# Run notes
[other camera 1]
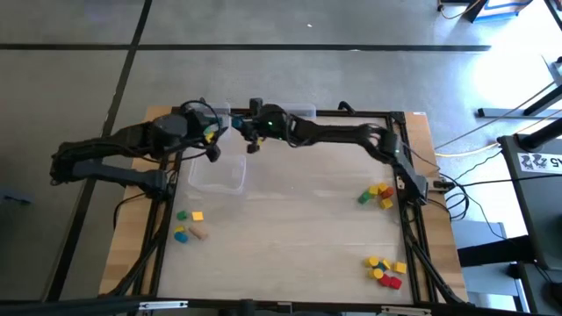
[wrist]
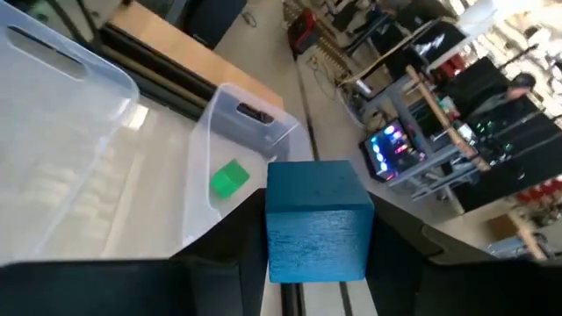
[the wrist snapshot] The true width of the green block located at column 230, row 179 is 0.031 meters.
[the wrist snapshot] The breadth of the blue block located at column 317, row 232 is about 0.031 meters.
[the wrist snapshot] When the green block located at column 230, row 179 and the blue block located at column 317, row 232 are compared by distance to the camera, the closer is the blue block.
